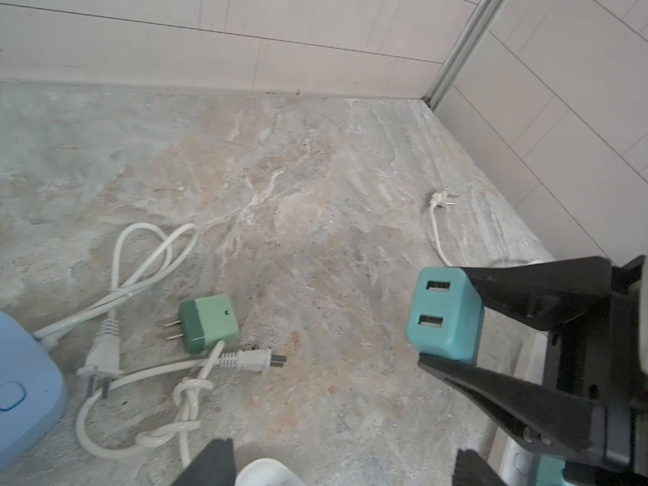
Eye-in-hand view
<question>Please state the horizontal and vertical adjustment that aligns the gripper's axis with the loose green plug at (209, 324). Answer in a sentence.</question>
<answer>The alignment correction needed for the loose green plug at (209, 324) in gripper coordinates is 11.9 cm left and 12.0 cm down.</answer>
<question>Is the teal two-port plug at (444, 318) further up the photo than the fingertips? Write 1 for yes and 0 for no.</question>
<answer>1.</answer>
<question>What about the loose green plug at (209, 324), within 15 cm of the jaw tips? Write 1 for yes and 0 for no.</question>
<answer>0</answer>
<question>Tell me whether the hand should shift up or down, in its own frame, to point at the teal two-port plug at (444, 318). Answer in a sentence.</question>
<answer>In the gripper frame, the vertical direction toward the teal two-port plug at (444, 318) is down.</answer>
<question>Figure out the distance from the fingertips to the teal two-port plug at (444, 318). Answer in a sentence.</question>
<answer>The straight-line distance between the gripper tips and the teal two-port plug at (444, 318) is 10.2 cm.</answer>
